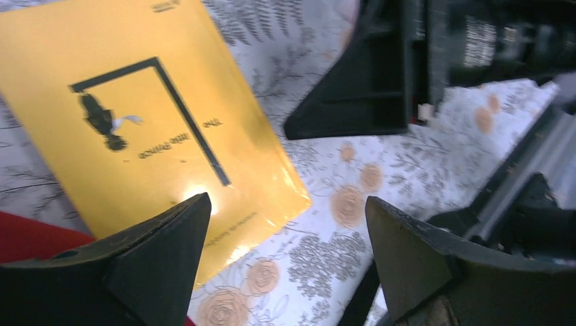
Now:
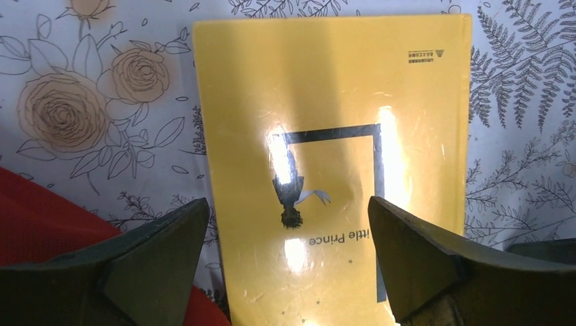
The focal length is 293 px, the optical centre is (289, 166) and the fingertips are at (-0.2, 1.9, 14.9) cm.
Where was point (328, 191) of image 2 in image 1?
[137, 114]
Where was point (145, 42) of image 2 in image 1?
out of view
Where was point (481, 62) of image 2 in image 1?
[220, 6]
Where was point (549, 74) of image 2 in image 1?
[273, 3]
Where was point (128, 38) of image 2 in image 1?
out of view
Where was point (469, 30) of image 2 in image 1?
out of view
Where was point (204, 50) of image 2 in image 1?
out of view
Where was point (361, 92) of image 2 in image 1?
[127, 40]
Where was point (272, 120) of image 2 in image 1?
[62, 76]
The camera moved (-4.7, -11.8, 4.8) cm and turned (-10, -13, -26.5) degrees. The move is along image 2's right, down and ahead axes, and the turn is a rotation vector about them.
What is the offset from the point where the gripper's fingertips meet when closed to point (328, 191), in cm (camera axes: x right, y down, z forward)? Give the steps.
In image 1: (137, 114)
Lens distortion: small
Without the rotation = (137, 114) rotated by (10, 13, 26.5) degrees = (254, 19)
Disparity in y = 19 - 191 = -172 px
Pixels from centre = 19 - 166 = -147 px
Depth = (focal length * move down - pixels from centre * move ahead) / disparity = (293 * (-11.8) - (-147) * 4.8) / (-172) = (-3457.4 - (-705.6)) / (-172) = -2751.8 / (-172) = 16.0 cm
Right of the camera = (x - centre x) * depth / focal length = (328 - 289) * 16.0 / 293 = 2.1 cm
Down from the camera = (y - centre y) * depth / focal length = (191 - 166) * 16.0 / 293 = 1.4 cm
From the fingertips = (right, down, depth) - fingertips = (2.1, 1.4, 16.0) - (-0.2, 1.9, 14.9) = (2.3, -0.5, 1.1) cm
Would the fingertips close on that exact spot? maybe
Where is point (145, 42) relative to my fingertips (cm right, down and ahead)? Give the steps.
In image 1: out of view, so can't triangulate
Depth: about 14.2 cm
Right of the camera: about -7.1 cm
Down from the camera: about -6.1 cm
From the fingertips = (right, down, depth) - fingertips = (-7.1, -6.1, 14.2) - (-0.2, 1.9, 14.9) = (-6.9, -8.0, -0.7) cm
Would the fingertips close on that exact spot? no
